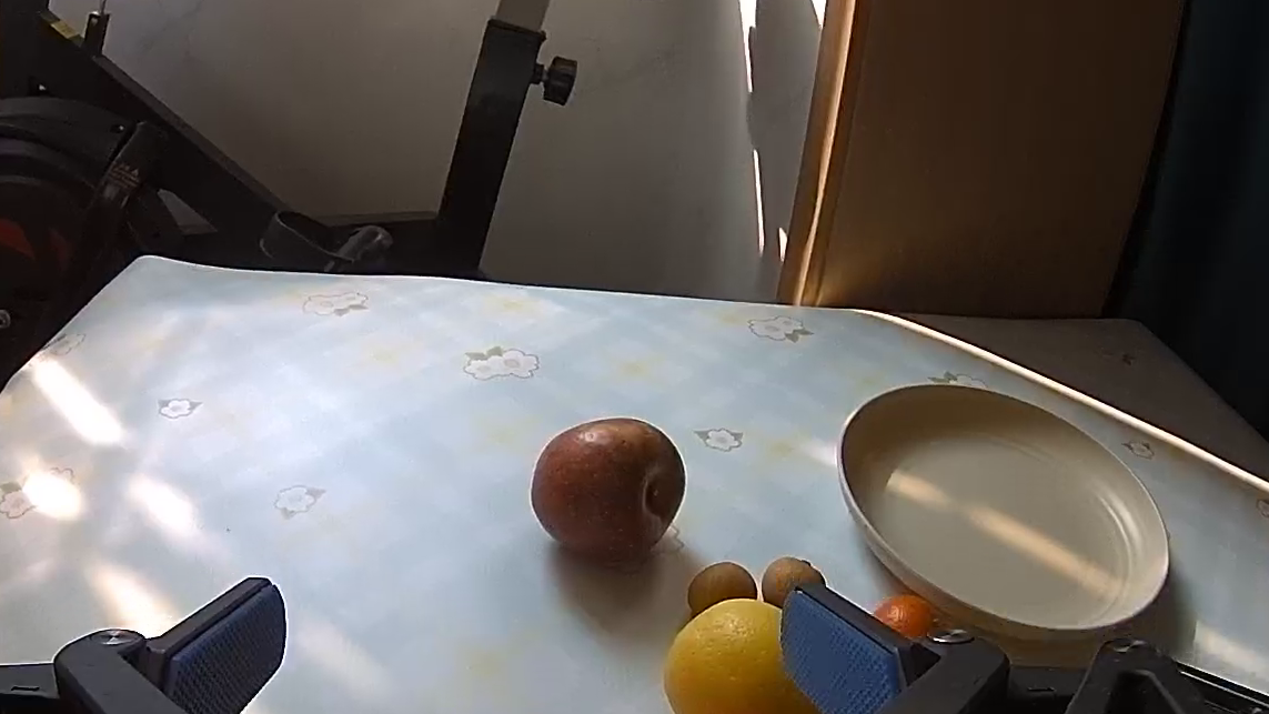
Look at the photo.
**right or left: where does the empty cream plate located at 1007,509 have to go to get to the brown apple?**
left

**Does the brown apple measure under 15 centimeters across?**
Yes

